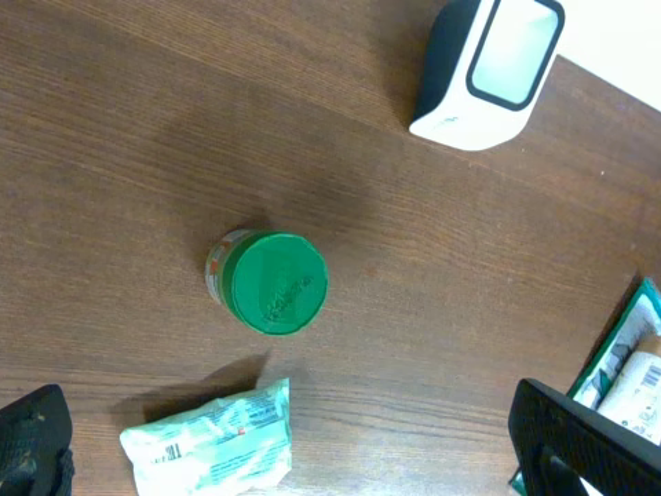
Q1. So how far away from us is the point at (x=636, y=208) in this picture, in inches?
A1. 23

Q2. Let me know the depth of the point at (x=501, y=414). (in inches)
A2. 20

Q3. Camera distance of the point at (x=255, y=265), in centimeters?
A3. 27

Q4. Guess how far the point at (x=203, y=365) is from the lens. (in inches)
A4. 13

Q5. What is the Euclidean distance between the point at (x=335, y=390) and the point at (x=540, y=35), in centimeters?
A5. 34

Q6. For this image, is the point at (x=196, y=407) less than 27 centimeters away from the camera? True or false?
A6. false

